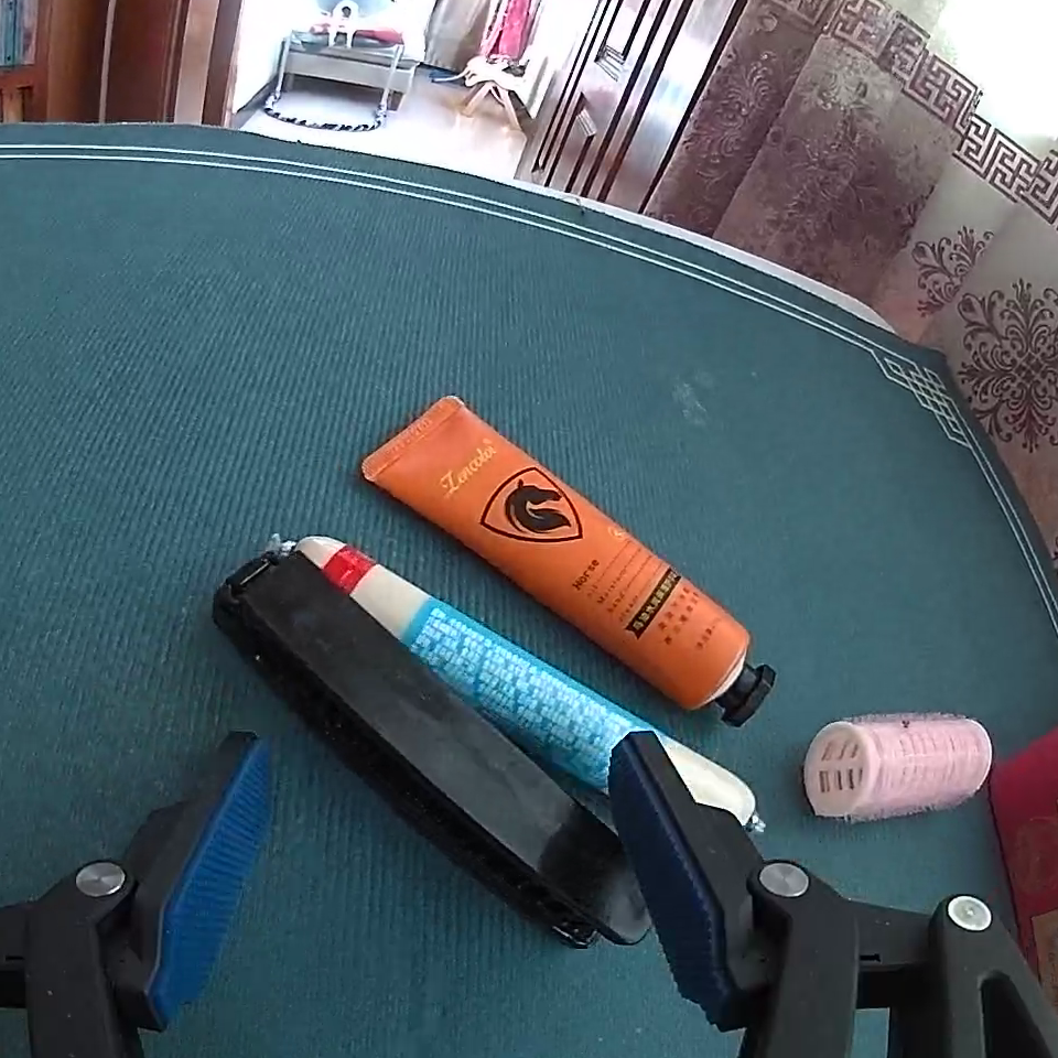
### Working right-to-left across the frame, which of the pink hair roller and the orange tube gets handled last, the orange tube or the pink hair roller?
the orange tube

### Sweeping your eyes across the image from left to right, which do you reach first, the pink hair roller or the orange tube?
the orange tube

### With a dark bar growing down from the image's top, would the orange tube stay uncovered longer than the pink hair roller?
no

